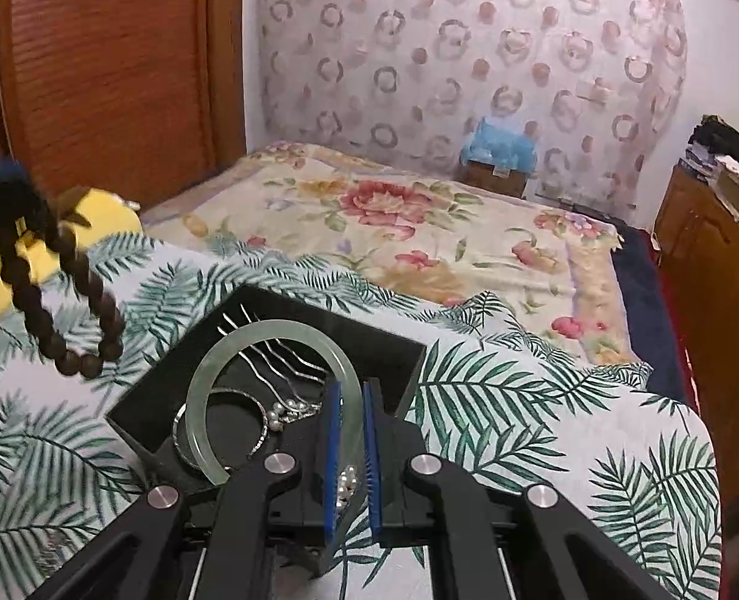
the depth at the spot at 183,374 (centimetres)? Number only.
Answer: 20.2
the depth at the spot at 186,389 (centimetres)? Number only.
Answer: 20.6
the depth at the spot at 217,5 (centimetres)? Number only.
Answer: 90.0
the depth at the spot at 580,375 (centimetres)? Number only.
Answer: 26.1
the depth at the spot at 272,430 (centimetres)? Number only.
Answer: 21.7
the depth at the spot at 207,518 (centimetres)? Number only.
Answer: 6.6
